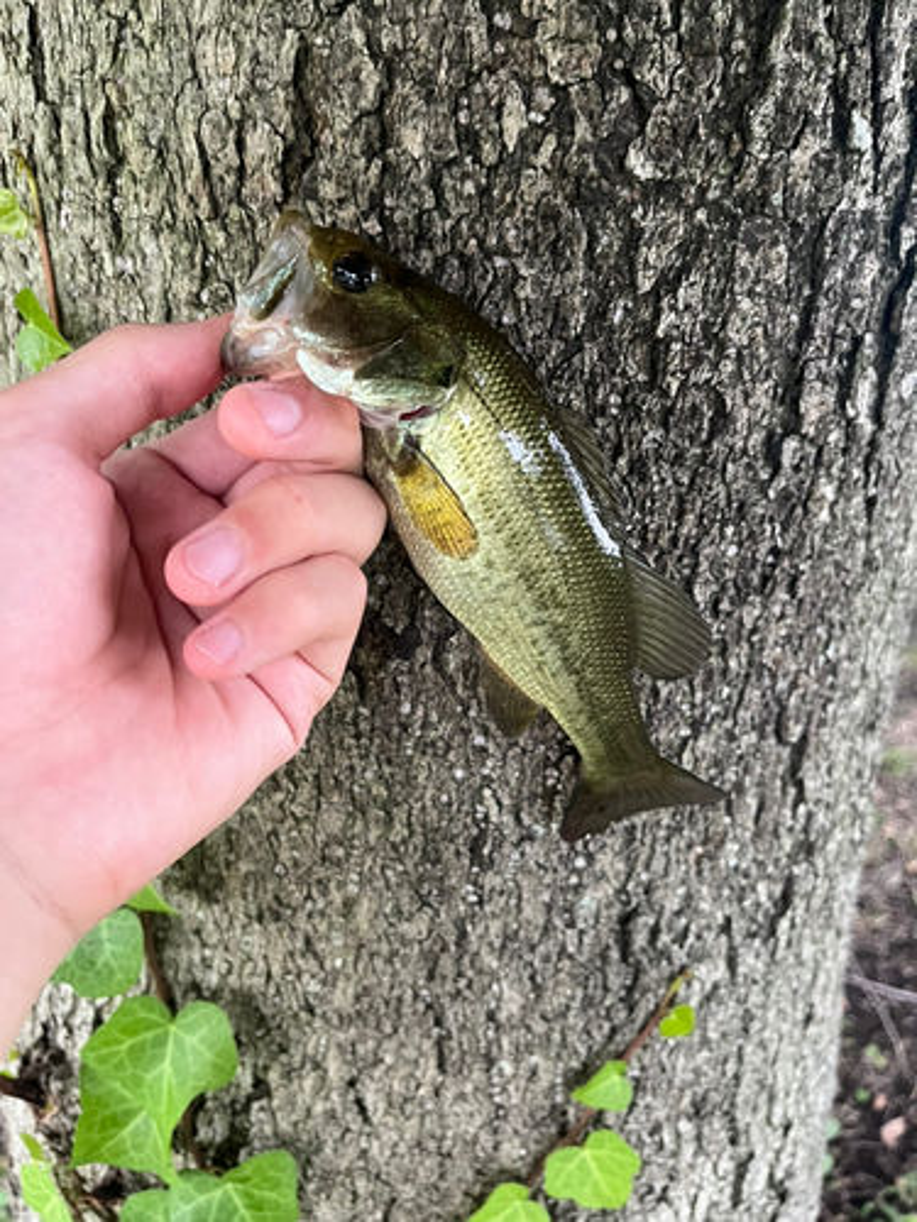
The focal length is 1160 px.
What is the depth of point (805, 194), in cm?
22.2
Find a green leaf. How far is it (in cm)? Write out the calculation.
Position in the image: (147, 1081)
Endpoints: (84, 1164), (204, 1003)
Span in pixels = √((204 - 84)² + (1164 - 1003)²) = 201 px
True span ≈ 4.7 cm
Depth = focal length · true span / span in pixels = 1160 · 4.7 / 201 = 27.1 cm
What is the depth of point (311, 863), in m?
0.28
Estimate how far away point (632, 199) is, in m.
0.22
